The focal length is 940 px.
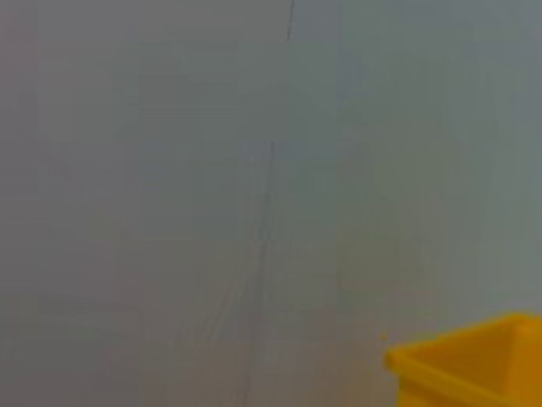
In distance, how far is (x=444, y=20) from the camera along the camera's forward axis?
0.537 metres

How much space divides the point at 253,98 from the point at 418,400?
0.177 metres

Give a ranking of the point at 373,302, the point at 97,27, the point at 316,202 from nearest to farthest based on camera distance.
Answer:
the point at 97,27, the point at 316,202, the point at 373,302

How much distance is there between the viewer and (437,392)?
1.551 ft

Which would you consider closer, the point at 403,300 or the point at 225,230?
the point at 225,230

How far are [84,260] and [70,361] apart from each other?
44 millimetres

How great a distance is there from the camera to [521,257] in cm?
68.8

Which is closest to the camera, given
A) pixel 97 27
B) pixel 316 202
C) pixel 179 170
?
pixel 97 27

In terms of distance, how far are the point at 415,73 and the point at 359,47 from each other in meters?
0.055

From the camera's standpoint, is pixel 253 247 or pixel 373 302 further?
pixel 373 302

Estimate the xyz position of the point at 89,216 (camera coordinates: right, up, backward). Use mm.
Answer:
(-74, -5, -392)

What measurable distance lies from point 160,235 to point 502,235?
317 mm

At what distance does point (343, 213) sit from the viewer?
1.669 feet

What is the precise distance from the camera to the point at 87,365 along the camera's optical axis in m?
0.410

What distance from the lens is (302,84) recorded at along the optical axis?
1.511 feet

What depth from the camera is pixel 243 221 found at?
1.488 ft

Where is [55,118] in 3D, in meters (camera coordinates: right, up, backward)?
(-0.082, 0.032, -0.370)

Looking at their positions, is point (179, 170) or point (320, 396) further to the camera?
point (320, 396)

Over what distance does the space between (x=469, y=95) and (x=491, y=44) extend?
0.036 meters

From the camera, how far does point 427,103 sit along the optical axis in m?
0.543

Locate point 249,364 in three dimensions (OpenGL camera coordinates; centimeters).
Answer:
(-1.1, -8.2, -48.2)

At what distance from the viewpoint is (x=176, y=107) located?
40.9 centimetres

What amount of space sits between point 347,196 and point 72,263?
0.559 feet
